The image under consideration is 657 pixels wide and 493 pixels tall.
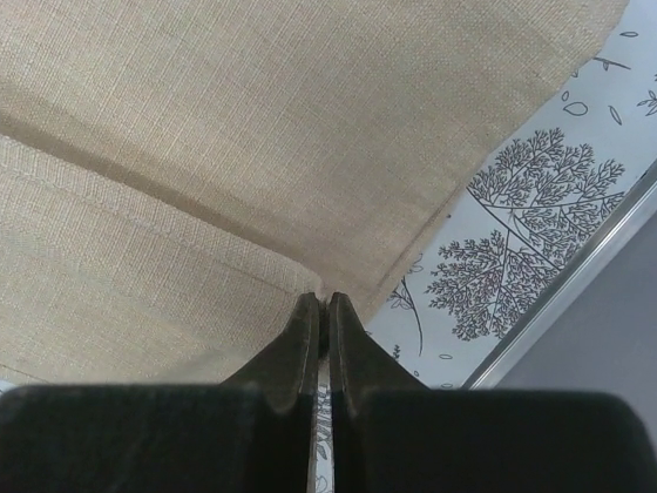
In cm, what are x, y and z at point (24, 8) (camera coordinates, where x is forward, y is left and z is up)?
(13.8, 9.3, 7.2)

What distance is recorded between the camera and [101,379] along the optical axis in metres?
0.19

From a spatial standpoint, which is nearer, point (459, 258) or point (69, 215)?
point (69, 215)

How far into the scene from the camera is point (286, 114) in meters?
0.15

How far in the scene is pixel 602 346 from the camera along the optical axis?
8.43 inches

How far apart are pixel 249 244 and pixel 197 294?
29 millimetres

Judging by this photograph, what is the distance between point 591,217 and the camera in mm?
178

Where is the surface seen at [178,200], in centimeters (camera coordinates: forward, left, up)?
(16.4, 5.3, 1.7)

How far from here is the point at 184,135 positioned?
15.6 centimetres

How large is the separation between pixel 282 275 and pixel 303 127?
52 mm

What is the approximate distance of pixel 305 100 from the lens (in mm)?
153

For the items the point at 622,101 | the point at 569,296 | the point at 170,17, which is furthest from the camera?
the point at 569,296

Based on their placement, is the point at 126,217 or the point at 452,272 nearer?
the point at 126,217

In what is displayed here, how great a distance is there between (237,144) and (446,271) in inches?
3.71

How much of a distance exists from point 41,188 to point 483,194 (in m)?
0.16

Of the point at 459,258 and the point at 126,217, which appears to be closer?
the point at 126,217

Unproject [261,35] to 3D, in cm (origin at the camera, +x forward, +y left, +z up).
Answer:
(14.3, 2.1, 6.6)

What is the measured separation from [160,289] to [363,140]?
0.299ft

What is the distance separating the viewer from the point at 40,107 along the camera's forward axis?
0.492 feet

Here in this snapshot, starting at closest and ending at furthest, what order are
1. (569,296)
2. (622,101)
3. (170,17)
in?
(170,17), (622,101), (569,296)

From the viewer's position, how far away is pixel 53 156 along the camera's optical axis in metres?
0.15

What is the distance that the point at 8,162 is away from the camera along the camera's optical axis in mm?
149

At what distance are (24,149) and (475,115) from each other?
15.2cm
